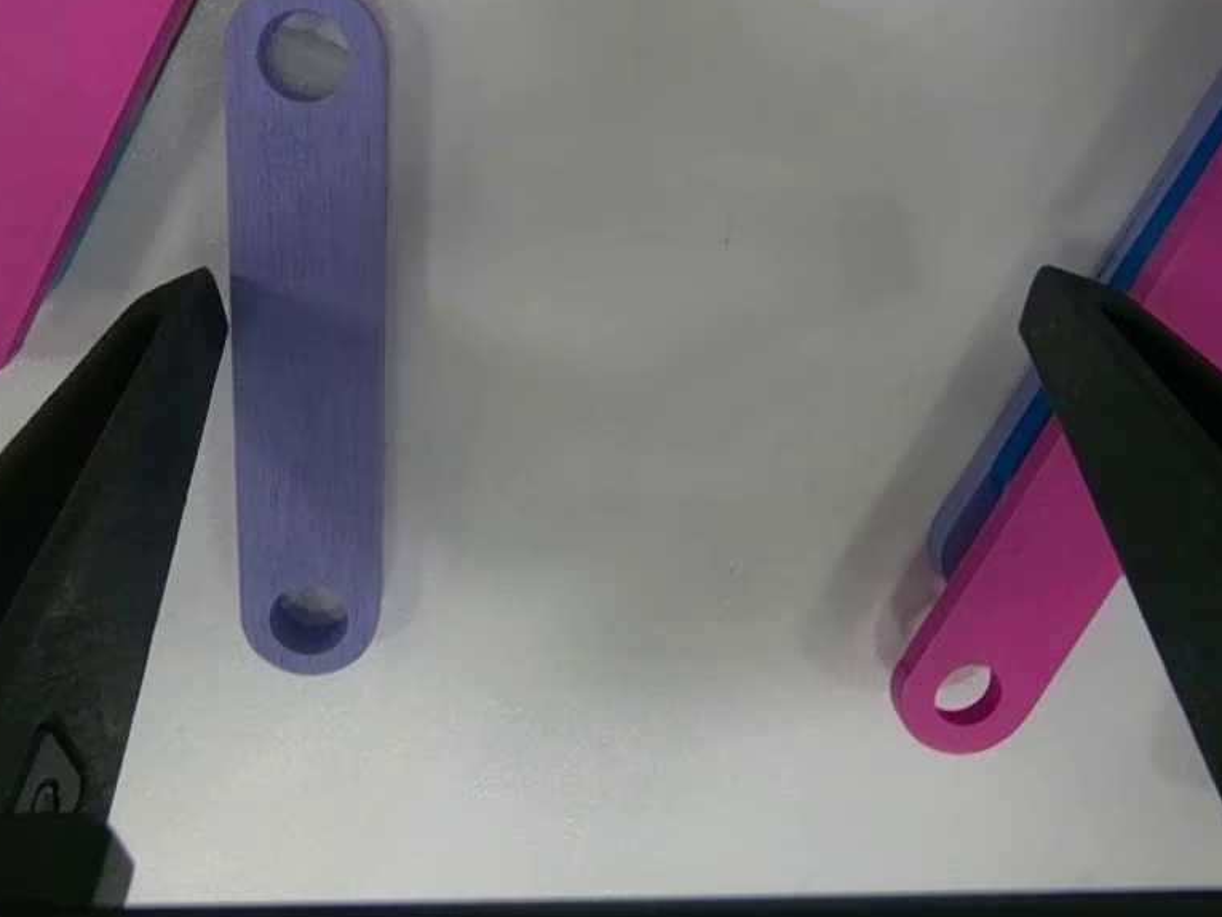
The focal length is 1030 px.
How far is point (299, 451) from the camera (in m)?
0.13
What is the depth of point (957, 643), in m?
0.14
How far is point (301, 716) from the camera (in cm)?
14.6
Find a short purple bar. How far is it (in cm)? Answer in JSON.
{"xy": [310, 337], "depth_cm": 12.6}
